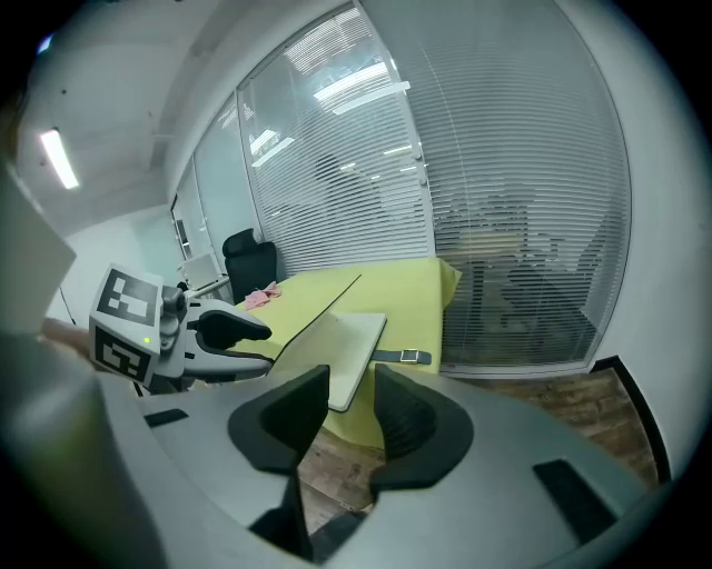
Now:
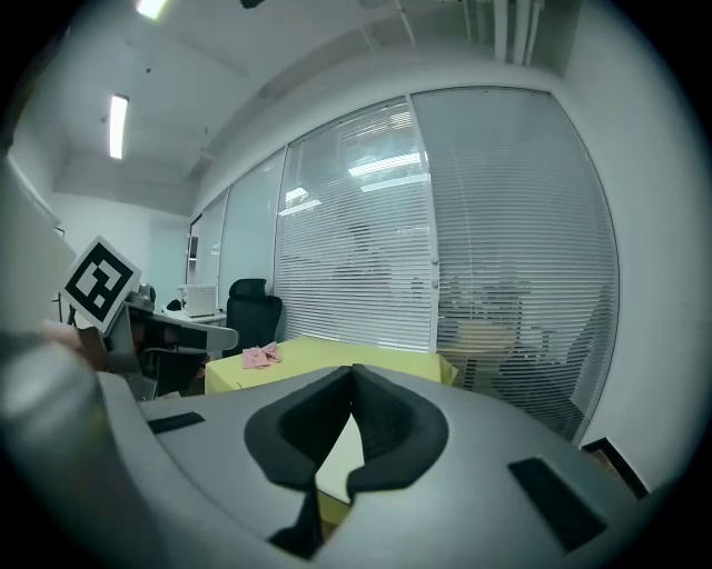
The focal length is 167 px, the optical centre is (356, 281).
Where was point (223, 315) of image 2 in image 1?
[226, 277]
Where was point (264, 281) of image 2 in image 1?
[251, 230]
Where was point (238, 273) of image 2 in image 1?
[227, 234]
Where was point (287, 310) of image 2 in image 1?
[282, 251]
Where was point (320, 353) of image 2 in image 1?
[318, 280]
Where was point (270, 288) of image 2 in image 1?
[260, 235]
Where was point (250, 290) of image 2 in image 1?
[242, 244]
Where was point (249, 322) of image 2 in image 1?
[250, 274]
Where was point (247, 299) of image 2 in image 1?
[242, 254]
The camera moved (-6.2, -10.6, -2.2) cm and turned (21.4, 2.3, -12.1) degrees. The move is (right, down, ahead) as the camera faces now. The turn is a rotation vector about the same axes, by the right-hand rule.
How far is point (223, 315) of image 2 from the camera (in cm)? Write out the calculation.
In image 1: (226, 277)
Lens distortion: too large to triangulate
Depth ≈ 119.9 cm
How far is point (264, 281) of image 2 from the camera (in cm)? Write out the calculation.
In image 1: (251, 230)
Lens distortion: too large to triangulate
Depth ≈ 108.0 cm
